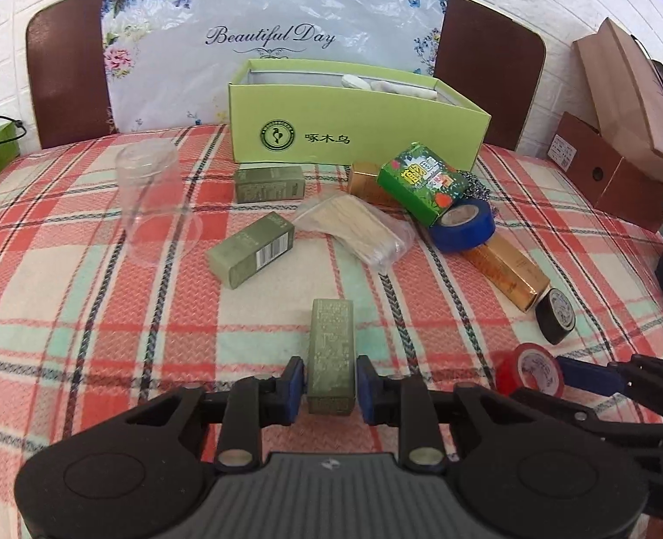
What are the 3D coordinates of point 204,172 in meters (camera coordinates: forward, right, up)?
(0.301, -0.128, 0.099)

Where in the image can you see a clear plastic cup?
(154, 199)

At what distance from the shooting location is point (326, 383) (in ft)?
0.454

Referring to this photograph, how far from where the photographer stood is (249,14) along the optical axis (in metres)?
0.317

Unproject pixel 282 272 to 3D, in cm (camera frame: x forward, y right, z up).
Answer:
(22.4, -3.4, -0.2)

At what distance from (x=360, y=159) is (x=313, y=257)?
0.155 m

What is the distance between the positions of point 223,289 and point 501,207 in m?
0.320

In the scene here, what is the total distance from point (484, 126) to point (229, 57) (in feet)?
1.114

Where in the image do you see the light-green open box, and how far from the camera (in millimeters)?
[357,120], 302 millimeters

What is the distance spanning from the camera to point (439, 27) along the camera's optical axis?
0.357 metres

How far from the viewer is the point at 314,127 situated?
30.3 centimetres

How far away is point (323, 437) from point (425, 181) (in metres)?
0.211

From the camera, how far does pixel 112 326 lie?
17.2 cm

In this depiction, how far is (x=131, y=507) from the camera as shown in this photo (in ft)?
0.121

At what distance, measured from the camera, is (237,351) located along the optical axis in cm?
17.6

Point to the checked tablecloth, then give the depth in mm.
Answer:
(96,304), 181 mm

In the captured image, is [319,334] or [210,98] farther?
[210,98]

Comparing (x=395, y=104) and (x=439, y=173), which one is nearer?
(x=439, y=173)

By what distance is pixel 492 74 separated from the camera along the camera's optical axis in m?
0.411
